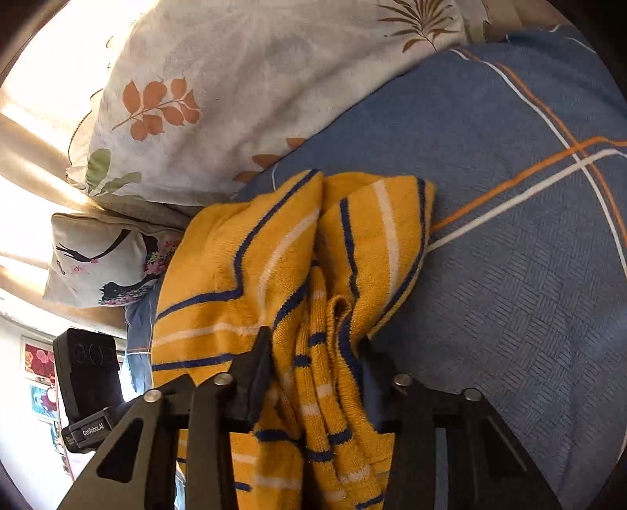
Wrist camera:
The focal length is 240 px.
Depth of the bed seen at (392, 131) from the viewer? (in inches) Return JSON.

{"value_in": 5.5}

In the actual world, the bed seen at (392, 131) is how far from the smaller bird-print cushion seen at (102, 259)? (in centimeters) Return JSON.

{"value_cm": 41.2}

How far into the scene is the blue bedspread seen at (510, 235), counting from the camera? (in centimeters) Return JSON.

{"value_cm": 8.0}

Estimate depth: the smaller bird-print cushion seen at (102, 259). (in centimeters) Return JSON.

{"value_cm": 27.3}

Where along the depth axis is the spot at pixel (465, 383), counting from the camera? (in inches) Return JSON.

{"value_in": 3.2}

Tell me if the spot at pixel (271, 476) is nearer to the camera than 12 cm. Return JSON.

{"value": true}

